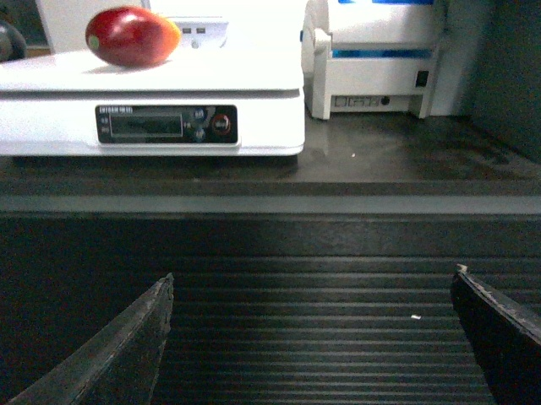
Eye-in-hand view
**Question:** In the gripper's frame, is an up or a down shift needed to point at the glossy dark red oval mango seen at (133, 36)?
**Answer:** up

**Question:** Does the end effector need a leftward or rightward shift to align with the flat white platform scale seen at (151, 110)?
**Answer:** left

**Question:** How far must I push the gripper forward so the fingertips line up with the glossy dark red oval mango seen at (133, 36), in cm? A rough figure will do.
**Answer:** 29 centimetres

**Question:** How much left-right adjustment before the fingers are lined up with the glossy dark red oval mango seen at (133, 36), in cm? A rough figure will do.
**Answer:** 15 centimetres left

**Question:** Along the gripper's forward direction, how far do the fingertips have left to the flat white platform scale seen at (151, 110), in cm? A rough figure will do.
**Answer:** 23 centimetres

